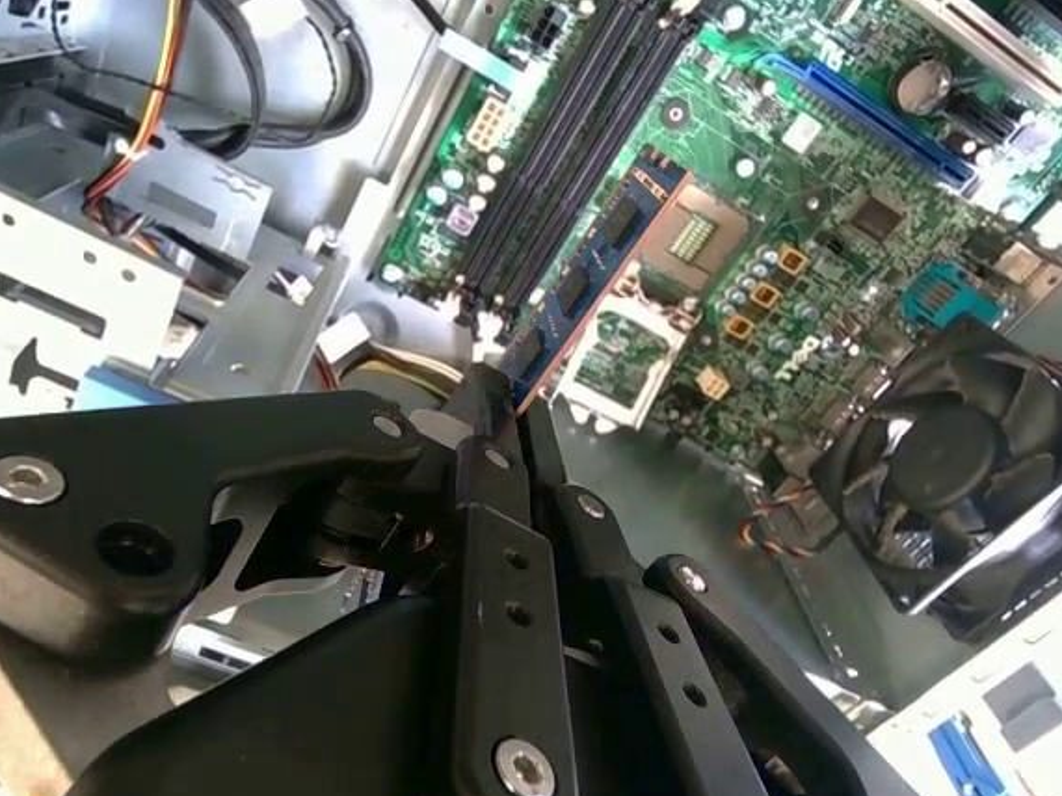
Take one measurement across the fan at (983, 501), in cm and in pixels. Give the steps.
Real span ≈ 9.7 cm
Endpoints: (887, 389), (1048, 577)
Span in the image = √((1048 - 887)² + (577 - 389)²) = 248 px
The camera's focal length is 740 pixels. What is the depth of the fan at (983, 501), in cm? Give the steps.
Distance = focal length · real span / span in the image = 740 · 9.7 / 248 = 28.9 cm
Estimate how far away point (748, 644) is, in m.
0.102
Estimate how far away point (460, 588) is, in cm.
8.3
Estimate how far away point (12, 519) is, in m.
0.066
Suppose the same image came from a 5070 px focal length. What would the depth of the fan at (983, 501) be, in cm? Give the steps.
Distance = focal length · real span / span in the image = 5070 · 9.7 / 248 = 198.3 cm
